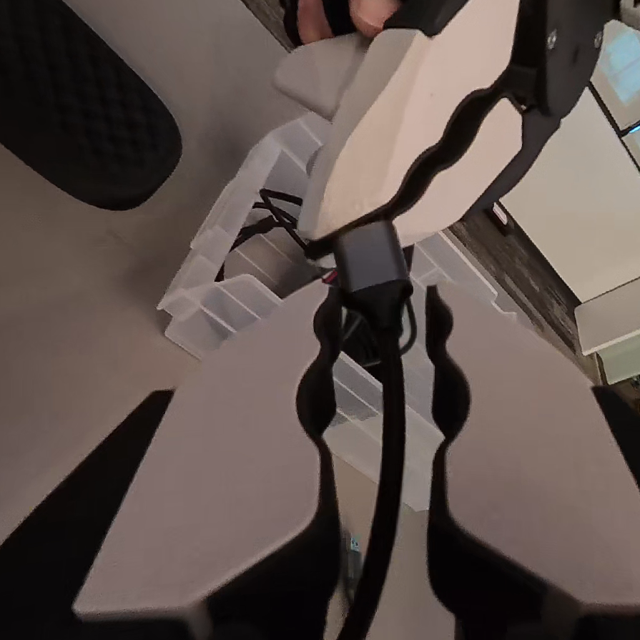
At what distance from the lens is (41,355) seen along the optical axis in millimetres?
337

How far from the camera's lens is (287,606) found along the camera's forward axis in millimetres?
73

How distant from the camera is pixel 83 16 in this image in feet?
1.53

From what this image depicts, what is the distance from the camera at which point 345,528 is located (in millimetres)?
432

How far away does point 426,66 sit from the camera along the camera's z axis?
0.455ft

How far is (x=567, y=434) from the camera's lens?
8.2 centimetres
